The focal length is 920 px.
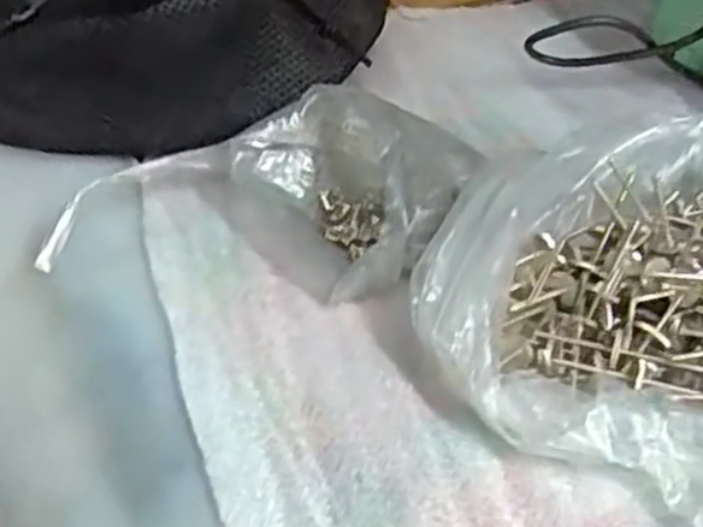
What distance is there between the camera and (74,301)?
1.366ft

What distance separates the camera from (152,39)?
18.79 inches

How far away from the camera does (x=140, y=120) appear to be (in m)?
0.484

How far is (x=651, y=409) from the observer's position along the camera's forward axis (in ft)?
0.982

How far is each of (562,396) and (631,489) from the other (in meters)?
0.038

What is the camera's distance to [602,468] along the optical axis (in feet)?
1.011

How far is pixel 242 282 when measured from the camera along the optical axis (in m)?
0.413

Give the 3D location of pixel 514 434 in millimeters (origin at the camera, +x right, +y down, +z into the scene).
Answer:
(57, 60, 318)

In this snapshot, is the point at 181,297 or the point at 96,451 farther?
the point at 181,297

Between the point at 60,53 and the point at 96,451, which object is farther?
the point at 60,53

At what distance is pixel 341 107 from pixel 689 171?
164mm

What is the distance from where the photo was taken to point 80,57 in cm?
50.6

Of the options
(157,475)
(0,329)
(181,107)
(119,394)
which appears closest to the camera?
(157,475)

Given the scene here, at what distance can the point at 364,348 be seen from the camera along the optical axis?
0.373 metres

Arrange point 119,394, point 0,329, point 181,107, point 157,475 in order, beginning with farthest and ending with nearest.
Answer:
point 181,107
point 0,329
point 119,394
point 157,475

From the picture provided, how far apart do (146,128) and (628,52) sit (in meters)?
0.260

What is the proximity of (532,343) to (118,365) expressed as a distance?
0.544 feet

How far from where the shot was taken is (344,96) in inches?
17.36

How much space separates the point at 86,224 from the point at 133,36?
0.104 m

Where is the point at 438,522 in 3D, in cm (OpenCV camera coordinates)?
(2.9, 8.5, 30.2)

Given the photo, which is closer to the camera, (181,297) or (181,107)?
(181,297)

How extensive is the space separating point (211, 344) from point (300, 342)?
0.117 ft

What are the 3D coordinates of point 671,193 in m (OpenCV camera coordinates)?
(0.139, -0.031, 0.390)
